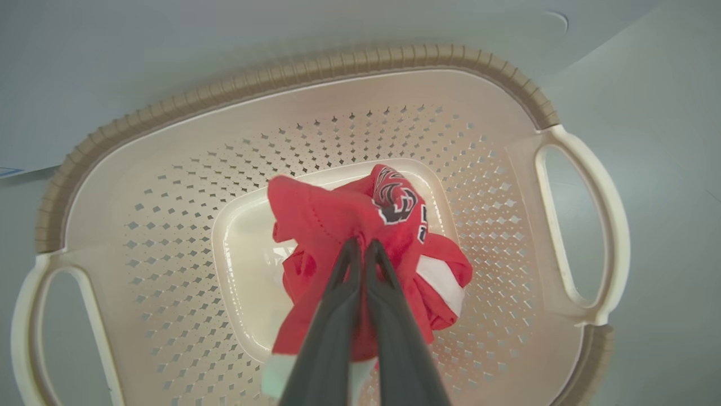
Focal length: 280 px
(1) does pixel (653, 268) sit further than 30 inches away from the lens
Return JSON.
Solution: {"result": false}
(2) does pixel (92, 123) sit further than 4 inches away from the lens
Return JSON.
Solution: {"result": true}
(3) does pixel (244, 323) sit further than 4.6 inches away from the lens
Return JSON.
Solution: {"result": true}
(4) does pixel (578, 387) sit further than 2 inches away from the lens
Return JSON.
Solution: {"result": true}
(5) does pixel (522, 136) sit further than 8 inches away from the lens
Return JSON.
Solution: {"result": false}
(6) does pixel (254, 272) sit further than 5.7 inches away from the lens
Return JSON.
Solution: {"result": true}
